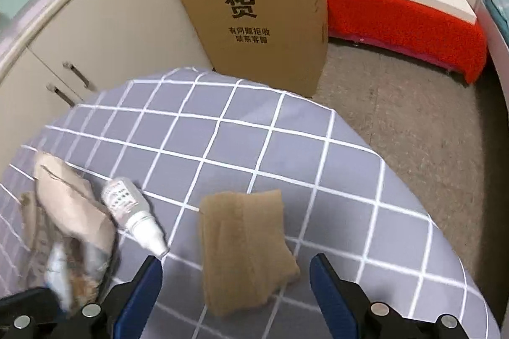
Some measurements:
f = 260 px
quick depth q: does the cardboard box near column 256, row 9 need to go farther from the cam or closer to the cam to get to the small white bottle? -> closer
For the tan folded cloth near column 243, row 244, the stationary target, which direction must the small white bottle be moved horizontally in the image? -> right
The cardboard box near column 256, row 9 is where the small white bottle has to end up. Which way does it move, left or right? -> right
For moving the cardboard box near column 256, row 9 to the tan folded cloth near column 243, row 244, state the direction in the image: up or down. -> down
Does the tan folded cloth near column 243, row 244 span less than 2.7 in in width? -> yes
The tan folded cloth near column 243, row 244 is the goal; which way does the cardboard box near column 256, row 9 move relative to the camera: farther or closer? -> closer
